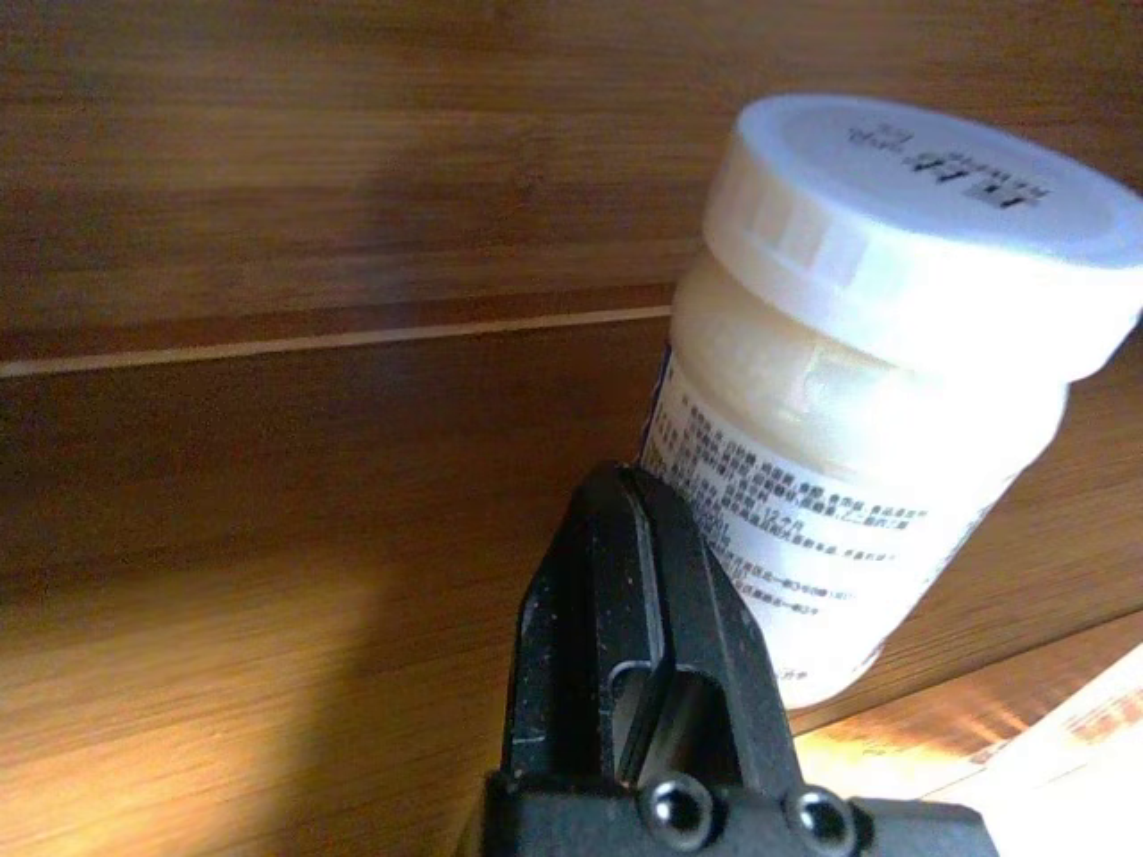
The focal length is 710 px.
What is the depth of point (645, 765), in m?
0.077
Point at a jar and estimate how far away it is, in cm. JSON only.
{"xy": [899, 293], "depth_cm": 7.2}
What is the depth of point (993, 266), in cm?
6.9
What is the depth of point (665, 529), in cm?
8.3
